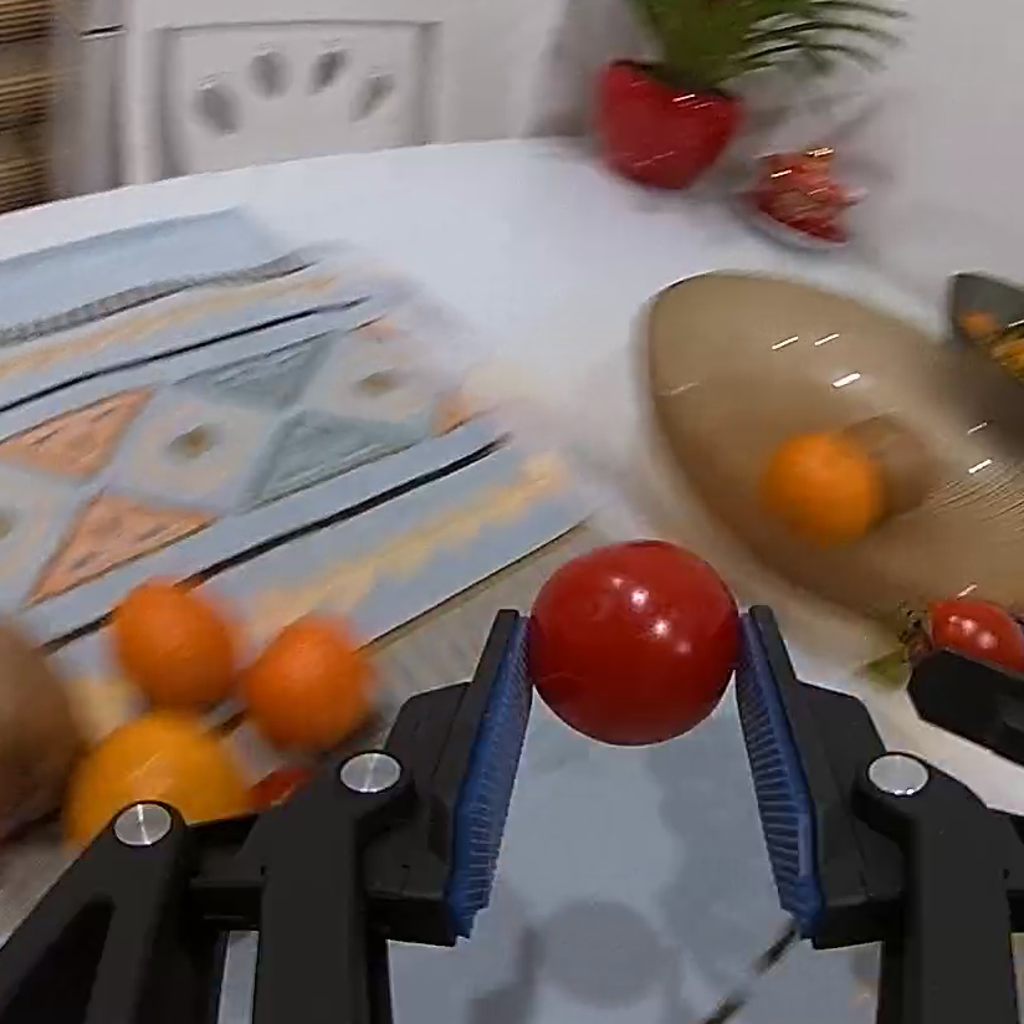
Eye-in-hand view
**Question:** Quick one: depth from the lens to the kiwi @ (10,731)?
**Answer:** approx. 141mm

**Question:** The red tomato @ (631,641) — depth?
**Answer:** approx. 107mm

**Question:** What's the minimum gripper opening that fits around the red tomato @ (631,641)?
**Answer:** approx. 33mm

